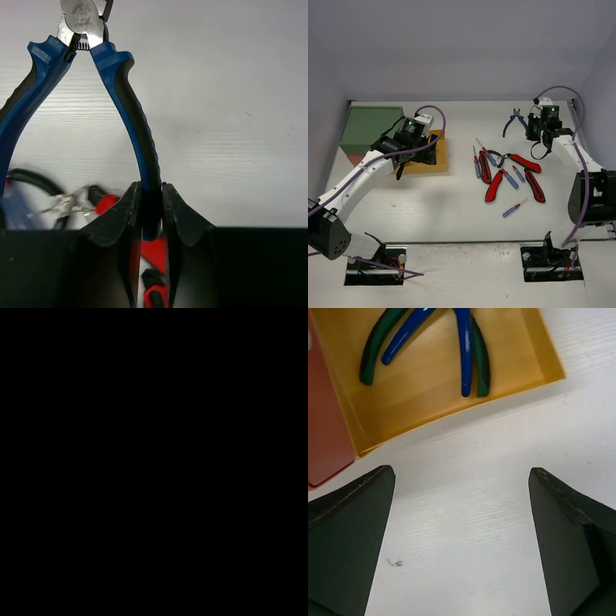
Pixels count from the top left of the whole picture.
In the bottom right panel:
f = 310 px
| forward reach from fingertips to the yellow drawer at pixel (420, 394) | 6 in |
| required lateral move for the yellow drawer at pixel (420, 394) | left |
